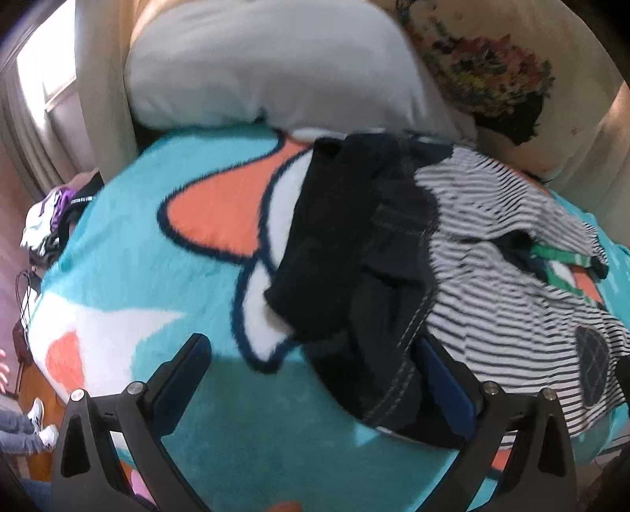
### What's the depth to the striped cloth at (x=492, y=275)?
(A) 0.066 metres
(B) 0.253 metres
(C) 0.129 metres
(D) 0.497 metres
(C)

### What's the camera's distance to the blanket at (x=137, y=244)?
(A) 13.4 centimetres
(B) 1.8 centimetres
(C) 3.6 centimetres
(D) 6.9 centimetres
(A)

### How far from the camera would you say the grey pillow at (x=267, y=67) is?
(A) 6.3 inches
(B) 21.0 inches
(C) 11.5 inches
(A)

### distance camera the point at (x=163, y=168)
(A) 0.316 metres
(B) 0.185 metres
(B)

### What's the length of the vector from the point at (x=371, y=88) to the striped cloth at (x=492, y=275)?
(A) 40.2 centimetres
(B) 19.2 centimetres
(B)

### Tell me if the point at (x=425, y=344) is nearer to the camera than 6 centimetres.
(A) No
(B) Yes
(A)

